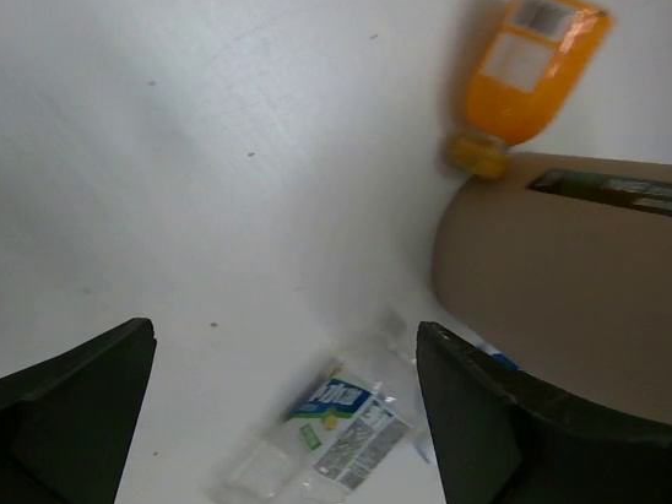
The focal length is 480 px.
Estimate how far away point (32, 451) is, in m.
0.084
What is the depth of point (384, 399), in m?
0.352
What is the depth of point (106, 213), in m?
0.284
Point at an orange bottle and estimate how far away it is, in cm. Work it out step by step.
Pixel: (549, 32)
Edge pixels: (480, 62), (561, 103)
Apparent span = √((561 − 480)² + (103 − 62)²) = 91 px
Physical span ≈ 5.9 cm
Distance from the camera = focal length × physical span / apparent span = 480 × 5.9 / 91 = 31.1 cm
